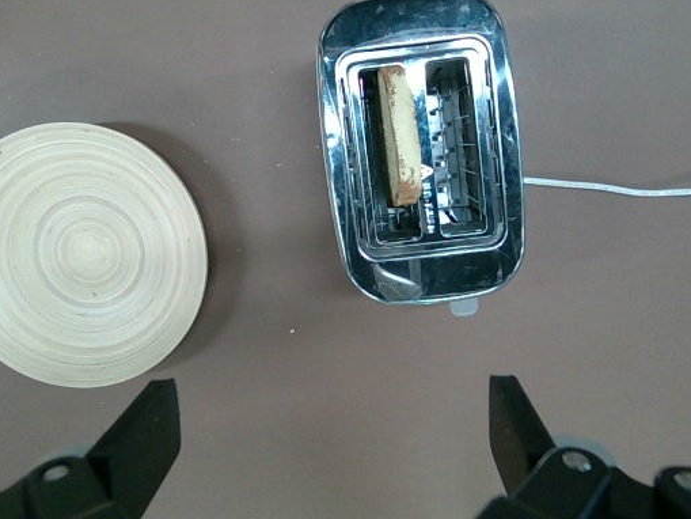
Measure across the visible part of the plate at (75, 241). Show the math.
True size ≈ 30.0 cm
Edges: (73, 124), (73, 386)
Apparent size = 386 − 124 = 262 px
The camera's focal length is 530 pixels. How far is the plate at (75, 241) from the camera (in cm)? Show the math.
Distance from the camera = focal length × true size / apparent size = 530 × 30.0 / 262 = 60.7 cm
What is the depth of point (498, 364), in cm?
61.9
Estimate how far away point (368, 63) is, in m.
0.411
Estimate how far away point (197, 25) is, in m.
0.595
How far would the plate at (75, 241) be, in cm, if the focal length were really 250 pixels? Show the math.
Distance from the camera = focal length × true size / apparent size = 250 × 30.0 / 262 = 28.6 cm
